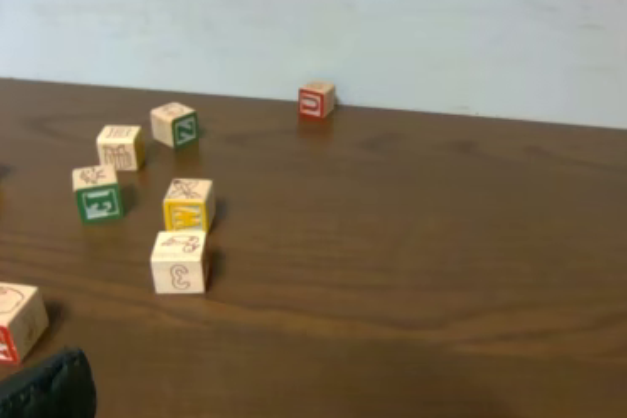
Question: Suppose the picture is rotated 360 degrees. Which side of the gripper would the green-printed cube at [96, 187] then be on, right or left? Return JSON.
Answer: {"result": "left"}

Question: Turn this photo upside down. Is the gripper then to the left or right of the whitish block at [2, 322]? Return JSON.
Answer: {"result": "left"}

